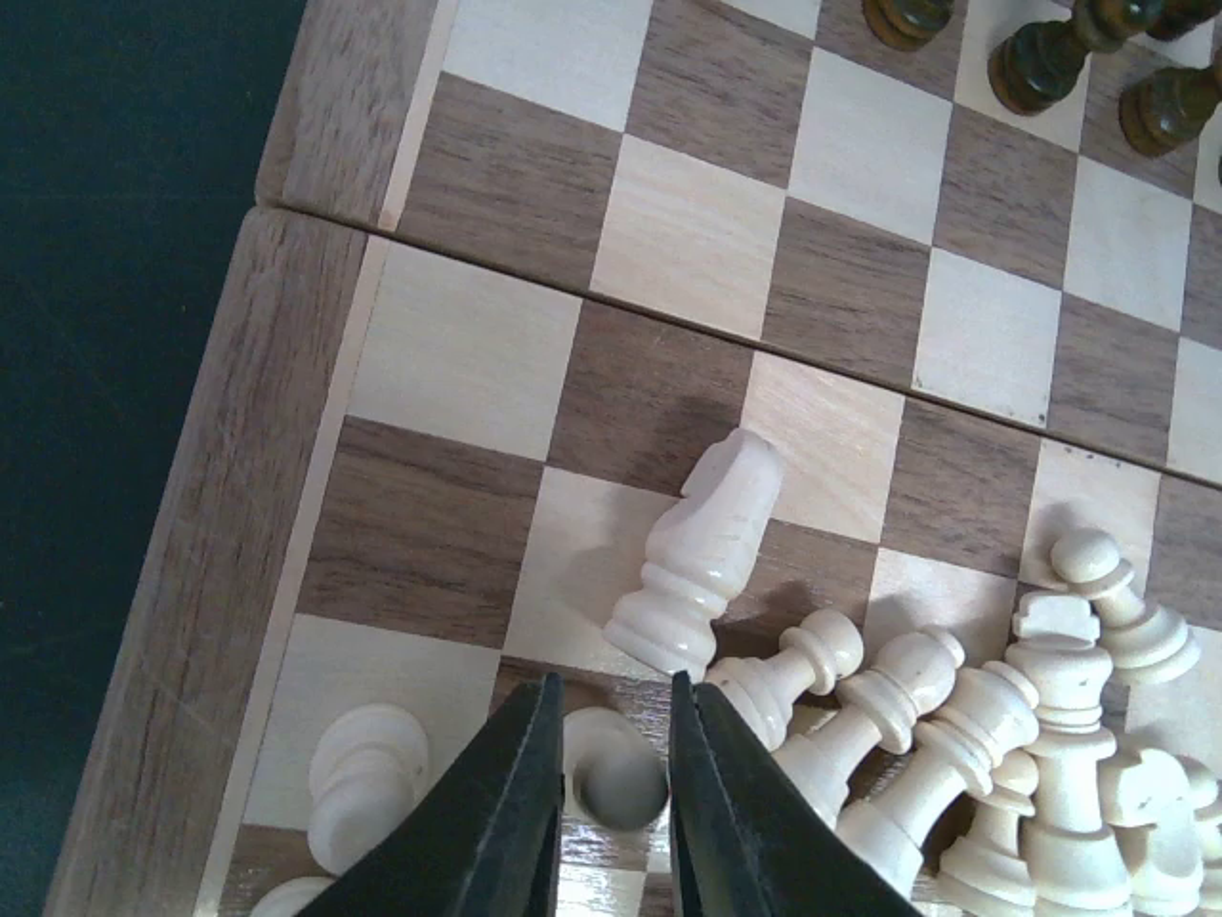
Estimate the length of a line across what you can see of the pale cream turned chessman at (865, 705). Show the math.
Physical span ≈ 1.4 cm
Edge pixels: (841, 682), (908, 747)
Span in the image = √((908 − 841)² + (747 − 682)²) = 93 px
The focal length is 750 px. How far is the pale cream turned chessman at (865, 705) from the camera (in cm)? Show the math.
Depth = focal length × physical span ÷ span in the image = 750 × 1.4 ÷ 93 = 11.3 cm
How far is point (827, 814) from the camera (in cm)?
11.4
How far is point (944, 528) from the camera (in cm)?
13.6
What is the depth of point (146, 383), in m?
0.126
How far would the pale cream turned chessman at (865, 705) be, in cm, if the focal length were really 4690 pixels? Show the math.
Depth = focal length × physical span ÷ span in the image = 4690 × 1.4 ÷ 93 = 70.6 cm
